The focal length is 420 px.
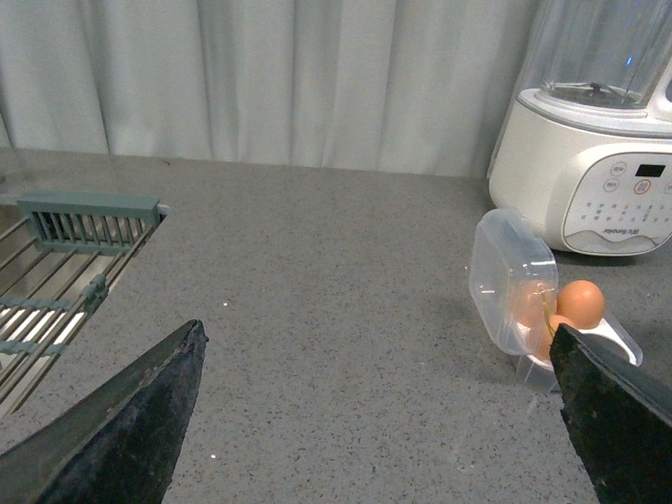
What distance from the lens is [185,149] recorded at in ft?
2.450

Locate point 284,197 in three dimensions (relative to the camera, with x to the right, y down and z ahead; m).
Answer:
(-0.079, -0.093, 0.644)

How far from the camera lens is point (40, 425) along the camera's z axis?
0.304 meters

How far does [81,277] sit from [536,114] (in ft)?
2.071

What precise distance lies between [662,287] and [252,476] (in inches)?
20.22

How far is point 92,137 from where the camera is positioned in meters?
0.742

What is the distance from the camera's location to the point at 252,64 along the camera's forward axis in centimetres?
65.4

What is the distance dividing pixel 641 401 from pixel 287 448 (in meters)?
0.267

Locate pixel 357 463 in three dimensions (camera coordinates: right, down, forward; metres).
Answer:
(0.015, 0.144, 0.293)

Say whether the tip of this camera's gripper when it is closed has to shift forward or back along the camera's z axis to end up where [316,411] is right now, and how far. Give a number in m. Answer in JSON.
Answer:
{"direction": "forward", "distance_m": 0.225}

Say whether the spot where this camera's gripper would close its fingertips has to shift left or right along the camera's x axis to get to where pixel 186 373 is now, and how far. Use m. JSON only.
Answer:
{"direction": "left", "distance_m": 0.042}

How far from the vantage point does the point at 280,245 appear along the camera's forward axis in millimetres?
528

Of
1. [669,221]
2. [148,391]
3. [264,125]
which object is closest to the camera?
[148,391]

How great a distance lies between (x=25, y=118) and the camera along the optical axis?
28.70 inches

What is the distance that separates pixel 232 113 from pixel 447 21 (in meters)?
0.369

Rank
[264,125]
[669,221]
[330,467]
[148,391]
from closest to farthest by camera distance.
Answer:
[148,391] → [330,467] → [669,221] → [264,125]

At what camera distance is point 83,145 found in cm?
75.2

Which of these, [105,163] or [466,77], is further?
[105,163]

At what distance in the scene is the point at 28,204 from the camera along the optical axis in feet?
1.968

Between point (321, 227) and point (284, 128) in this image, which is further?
point (284, 128)

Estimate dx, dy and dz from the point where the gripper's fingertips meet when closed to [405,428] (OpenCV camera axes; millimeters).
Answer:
(43, 111, 217)

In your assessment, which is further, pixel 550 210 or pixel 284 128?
pixel 284 128

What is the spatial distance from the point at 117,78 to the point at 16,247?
309 mm

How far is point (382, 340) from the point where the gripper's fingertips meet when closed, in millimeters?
302

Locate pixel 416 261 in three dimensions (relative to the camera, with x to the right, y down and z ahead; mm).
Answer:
(99, 4, 514)

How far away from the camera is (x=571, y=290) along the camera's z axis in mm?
384

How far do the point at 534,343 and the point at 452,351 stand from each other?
0.240ft
